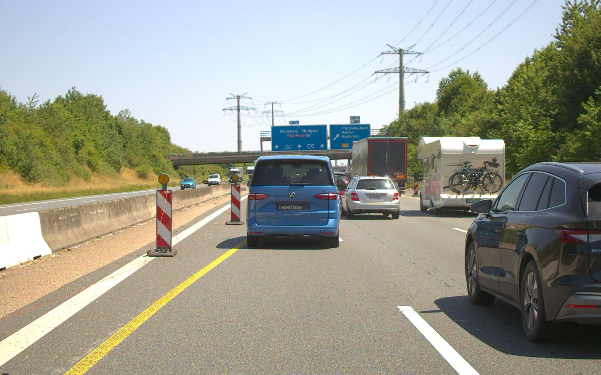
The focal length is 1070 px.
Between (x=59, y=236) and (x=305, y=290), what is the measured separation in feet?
27.6

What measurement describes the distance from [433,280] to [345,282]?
1.37 meters

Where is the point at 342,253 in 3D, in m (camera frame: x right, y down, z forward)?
(0.83, 1.30, 20.14)

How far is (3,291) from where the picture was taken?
13.4 m

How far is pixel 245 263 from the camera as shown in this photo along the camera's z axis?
1768 cm

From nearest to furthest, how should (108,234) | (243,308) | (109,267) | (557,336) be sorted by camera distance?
(557,336) → (243,308) → (109,267) → (108,234)

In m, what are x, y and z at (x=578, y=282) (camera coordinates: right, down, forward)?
(2.18, 0.77, 8.35)

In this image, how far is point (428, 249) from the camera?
21049mm

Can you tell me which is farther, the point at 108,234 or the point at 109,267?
the point at 108,234

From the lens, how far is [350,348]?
366 inches

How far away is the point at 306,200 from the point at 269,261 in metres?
2.87

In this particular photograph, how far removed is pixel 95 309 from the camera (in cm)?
1174

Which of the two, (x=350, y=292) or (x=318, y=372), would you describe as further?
(x=350, y=292)

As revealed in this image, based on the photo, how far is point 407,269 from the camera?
1676cm

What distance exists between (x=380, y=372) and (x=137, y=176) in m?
11.8

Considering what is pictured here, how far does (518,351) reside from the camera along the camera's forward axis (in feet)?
30.0

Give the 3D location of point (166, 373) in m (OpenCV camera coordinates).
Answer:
(-0.99, 1.42, 8.07)

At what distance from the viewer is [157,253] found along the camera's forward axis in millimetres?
19285

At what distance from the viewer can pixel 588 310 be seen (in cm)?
832

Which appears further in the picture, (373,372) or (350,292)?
(350,292)

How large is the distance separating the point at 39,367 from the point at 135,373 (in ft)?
2.71

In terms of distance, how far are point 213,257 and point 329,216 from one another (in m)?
2.86

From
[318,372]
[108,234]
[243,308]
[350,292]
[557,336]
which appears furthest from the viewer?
[108,234]
